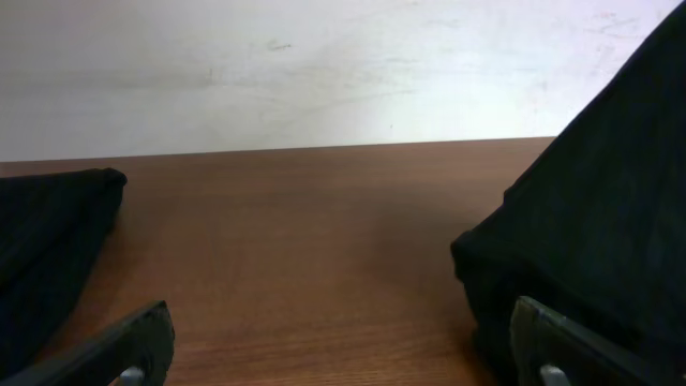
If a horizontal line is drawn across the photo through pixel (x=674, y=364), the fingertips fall above it.
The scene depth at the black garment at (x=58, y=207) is 326 mm.
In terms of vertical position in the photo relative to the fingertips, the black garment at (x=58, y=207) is further up.
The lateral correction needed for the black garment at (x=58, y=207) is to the left.
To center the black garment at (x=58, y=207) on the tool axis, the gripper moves 270 mm to the left and 83 mm down.
